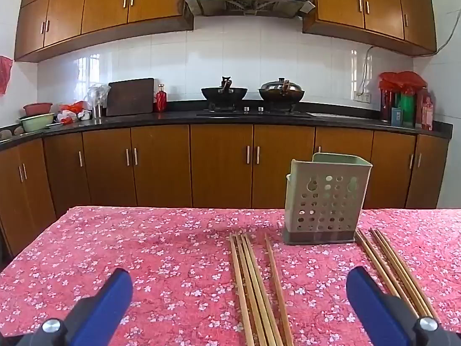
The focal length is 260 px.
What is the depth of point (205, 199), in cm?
163.6
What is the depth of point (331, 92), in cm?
192.8
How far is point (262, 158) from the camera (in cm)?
154.6
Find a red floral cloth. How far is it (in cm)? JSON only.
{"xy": [166, 261], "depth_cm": 36.3}
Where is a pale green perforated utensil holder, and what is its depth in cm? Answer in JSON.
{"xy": [324, 200], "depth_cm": 39.3}
